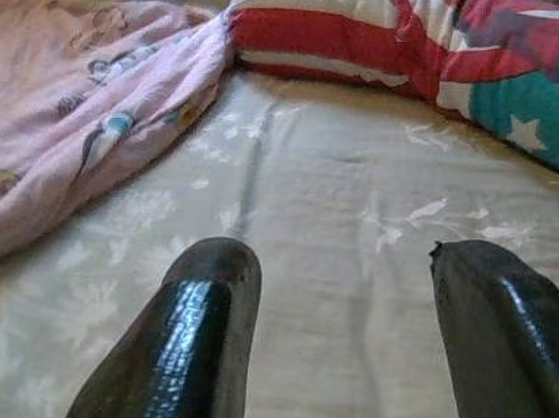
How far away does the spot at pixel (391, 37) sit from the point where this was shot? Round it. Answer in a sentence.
It's about 0.78 m away.
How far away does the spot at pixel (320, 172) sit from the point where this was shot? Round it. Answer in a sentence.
It's about 0.67 m away.
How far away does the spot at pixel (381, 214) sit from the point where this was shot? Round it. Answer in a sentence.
It's about 0.60 m away.
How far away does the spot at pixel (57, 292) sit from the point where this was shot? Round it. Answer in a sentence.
It's about 0.50 m away.
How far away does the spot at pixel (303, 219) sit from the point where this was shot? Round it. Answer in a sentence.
It's about 0.59 m away.
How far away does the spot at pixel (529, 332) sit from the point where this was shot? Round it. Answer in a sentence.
It's about 0.06 m away.
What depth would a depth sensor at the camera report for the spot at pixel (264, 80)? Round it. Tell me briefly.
Roughly 0.89 m from the viewpoint.
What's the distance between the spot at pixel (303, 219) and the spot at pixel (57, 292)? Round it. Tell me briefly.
0.25 m
